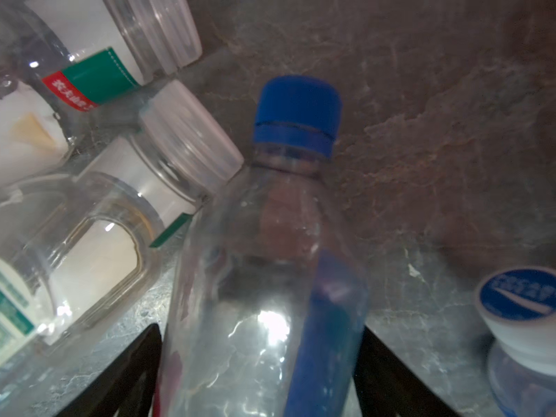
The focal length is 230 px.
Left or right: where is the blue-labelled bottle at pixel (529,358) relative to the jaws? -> right
